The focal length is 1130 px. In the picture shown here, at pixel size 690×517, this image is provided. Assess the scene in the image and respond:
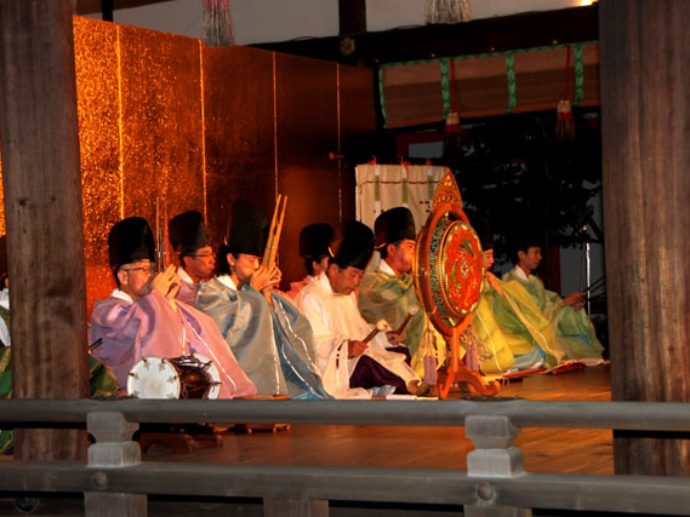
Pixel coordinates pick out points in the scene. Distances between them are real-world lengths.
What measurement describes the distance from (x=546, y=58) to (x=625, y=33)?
247 inches

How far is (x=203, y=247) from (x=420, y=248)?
1463 mm

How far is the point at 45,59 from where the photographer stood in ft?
14.9

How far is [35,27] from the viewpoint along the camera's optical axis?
14.9ft

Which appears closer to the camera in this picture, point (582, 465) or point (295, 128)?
point (582, 465)

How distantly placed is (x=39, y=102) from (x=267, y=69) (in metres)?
5.24

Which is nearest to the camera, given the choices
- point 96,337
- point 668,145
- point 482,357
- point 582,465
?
point 668,145

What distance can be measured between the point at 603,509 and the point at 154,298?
365 centimetres

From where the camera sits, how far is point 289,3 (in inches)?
400

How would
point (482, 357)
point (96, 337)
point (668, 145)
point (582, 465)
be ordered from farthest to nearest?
point (482, 357) → point (96, 337) → point (582, 465) → point (668, 145)

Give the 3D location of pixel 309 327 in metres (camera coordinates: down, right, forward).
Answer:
(0.45, -0.23, 7.41)

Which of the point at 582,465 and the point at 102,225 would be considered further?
the point at 102,225

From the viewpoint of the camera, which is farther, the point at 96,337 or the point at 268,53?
the point at 268,53

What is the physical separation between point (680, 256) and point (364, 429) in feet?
9.71

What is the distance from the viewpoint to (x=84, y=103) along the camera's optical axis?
25.7 ft

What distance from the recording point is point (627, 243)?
13.1ft

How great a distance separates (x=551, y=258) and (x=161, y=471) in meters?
9.62

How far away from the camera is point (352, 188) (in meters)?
10.8

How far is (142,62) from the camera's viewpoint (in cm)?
831

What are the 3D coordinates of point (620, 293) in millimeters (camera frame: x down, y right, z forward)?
(125, 981, 4022)

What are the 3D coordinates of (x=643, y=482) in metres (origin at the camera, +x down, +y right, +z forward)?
(0.66, 0.88, 3.32)

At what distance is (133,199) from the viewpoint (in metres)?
8.18

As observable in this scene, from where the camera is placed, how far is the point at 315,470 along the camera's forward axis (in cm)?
372
